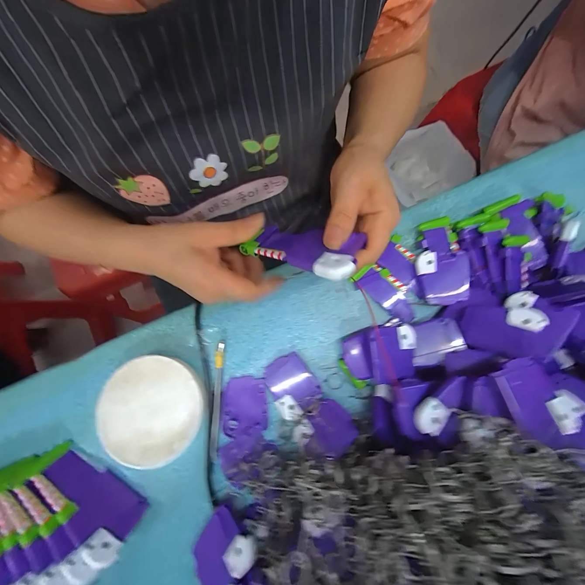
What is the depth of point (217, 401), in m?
0.267
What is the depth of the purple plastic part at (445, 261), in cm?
29.5
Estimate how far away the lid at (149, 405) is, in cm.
26.6
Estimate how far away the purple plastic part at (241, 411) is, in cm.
27.7
